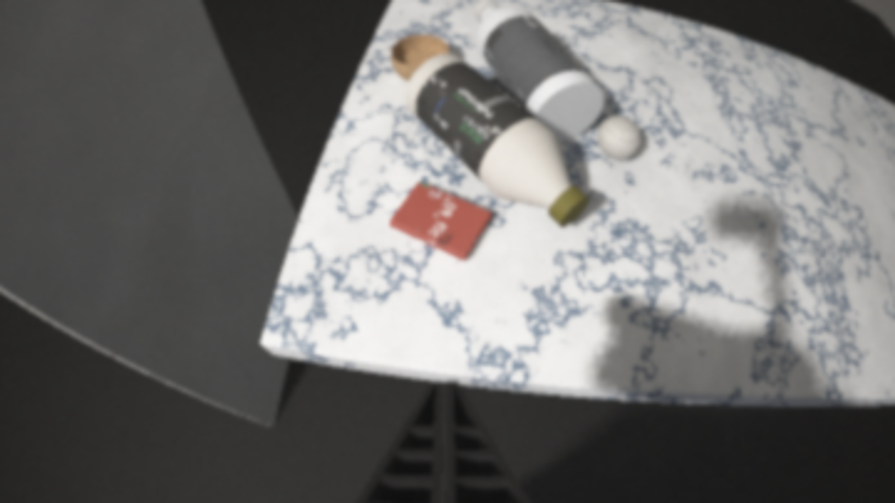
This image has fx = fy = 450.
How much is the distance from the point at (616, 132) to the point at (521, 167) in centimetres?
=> 10.9
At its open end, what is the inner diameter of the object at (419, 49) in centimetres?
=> 5.8
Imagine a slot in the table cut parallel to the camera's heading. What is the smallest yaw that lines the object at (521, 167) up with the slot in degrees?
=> 36
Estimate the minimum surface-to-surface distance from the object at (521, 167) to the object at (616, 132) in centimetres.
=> 5.2
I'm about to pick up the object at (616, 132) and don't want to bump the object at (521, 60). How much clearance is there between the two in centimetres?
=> 0.8
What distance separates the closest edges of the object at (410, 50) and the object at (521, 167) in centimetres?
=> 3.9
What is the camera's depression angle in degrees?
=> 60
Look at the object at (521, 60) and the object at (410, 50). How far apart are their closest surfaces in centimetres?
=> 2.7
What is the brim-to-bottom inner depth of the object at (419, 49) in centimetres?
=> 1.9
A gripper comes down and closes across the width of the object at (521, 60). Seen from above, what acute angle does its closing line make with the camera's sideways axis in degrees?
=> 19
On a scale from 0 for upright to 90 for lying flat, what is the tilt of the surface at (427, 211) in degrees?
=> 90
